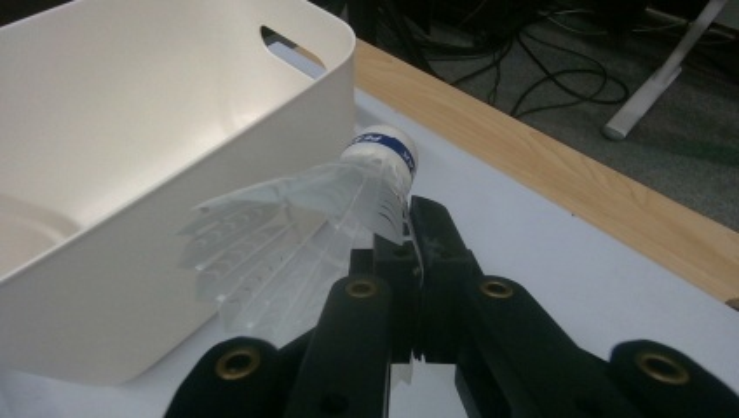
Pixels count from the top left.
Query: Estimate the real-world distance between the point at (499, 229) and the point at (211, 63). In centimetres, please. No need to be exact. Answer in JSON.
Result: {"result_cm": 30}
Query: Estimate the real-world distance between the point at (408, 86) and the point at (600, 216). In centimetres, please. No need to be exact. Answer in JSON.
Result: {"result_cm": 26}
Query: Estimate the real-world distance between the point at (211, 93) and the point at (251, 107). In centimetres, please. No need to be exact. Answer in JSON.
Result: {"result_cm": 4}
